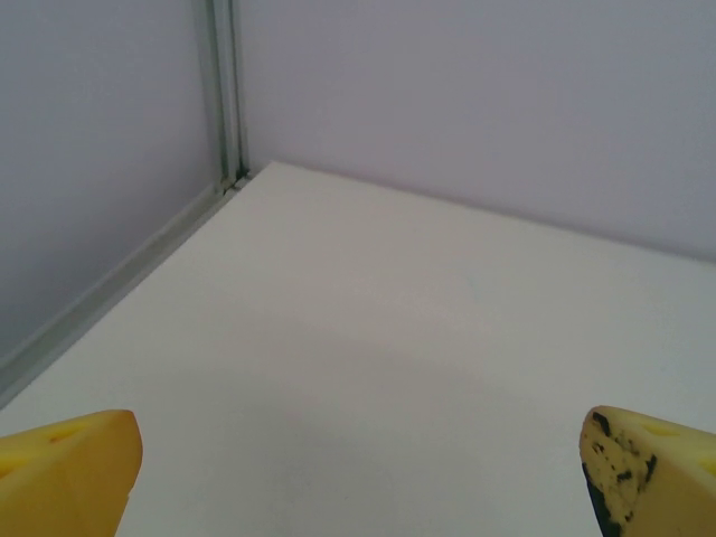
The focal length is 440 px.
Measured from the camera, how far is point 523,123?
1.393 feet

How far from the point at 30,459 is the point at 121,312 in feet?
0.92

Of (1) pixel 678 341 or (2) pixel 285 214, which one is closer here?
(1) pixel 678 341

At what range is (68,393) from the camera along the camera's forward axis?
0.27 metres

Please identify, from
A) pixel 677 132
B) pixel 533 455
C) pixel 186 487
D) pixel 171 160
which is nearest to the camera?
pixel 186 487

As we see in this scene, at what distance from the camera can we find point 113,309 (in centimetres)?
32.5

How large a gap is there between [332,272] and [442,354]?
119 millimetres

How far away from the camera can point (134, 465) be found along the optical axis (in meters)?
0.10

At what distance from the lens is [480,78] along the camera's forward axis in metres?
0.41

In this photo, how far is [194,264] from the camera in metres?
0.37

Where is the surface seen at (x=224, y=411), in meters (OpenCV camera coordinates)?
(-0.080, 0.088, 0.270)

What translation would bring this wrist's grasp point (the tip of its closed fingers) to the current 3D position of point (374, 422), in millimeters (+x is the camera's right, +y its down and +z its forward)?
(11, 61, 180)

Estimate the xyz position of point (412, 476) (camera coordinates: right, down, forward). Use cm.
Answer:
(3.3, 11.8, 24.9)

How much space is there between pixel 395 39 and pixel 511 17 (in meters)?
0.10

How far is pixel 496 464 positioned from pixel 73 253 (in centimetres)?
36.4

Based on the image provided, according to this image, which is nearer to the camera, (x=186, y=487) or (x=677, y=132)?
(x=186, y=487)

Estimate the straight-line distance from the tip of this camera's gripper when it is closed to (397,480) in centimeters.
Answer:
17.7

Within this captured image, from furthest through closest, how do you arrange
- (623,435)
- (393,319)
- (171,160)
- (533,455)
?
(171,160)
(393,319)
(533,455)
(623,435)

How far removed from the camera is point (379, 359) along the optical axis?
0.31 m

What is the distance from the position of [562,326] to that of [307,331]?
20.6cm

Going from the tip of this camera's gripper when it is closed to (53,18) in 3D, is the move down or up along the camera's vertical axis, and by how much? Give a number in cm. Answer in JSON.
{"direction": "up", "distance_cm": 20.9}

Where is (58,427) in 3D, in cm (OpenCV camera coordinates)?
(-5.6, 3.0, 8.3)

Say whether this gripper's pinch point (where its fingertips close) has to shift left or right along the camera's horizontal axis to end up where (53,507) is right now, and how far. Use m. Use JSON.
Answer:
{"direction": "left", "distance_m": 0.051}

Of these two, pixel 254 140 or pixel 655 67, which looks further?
pixel 254 140

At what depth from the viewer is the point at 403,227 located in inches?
17.59

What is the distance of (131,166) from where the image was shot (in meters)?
0.41

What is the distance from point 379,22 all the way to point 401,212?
0.18 meters
